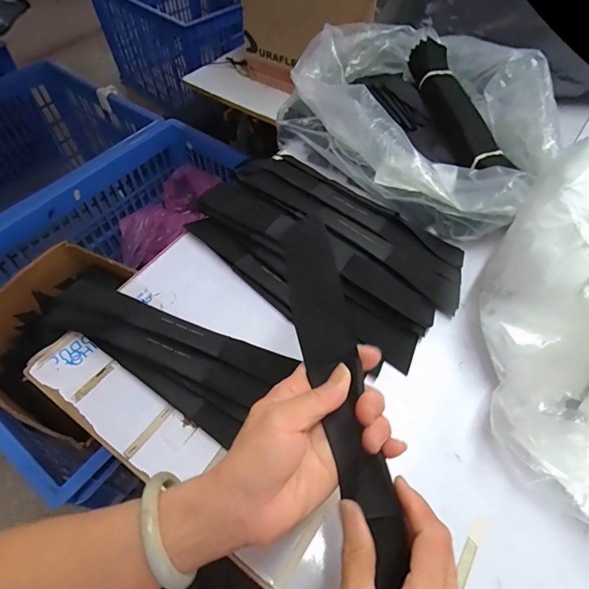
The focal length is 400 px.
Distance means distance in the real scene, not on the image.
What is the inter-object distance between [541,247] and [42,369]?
20.17 inches

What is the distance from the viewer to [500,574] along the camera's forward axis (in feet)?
1.066

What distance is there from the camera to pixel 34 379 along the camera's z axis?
41.6 centimetres

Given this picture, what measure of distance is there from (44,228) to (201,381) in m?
0.855

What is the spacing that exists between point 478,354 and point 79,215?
1.059 m

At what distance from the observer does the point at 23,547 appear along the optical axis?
0.821 feet

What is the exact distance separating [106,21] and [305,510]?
2281mm

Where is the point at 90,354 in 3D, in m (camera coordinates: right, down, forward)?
(-0.223, 0.066, 0.435)

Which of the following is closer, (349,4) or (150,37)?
(349,4)

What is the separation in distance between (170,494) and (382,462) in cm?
14.0

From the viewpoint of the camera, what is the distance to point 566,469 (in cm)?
33.6

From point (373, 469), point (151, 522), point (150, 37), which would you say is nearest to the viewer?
point (151, 522)

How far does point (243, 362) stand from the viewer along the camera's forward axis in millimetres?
413

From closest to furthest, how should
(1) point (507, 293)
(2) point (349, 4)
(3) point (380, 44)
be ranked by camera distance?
(1) point (507, 293), (3) point (380, 44), (2) point (349, 4)

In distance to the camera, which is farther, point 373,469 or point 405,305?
point 405,305

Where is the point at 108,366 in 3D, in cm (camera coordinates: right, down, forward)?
(-20.0, 7.7, 42.7)

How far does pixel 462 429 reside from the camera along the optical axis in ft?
1.290

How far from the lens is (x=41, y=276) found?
0.873m

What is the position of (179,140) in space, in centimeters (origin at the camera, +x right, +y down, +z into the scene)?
(-33.0, -44.5, 114.4)

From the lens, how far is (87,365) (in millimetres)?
428

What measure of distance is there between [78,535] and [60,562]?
17 mm

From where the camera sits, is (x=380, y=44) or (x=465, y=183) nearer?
(x=465, y=183)

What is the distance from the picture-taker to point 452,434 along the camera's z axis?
0.392 metres
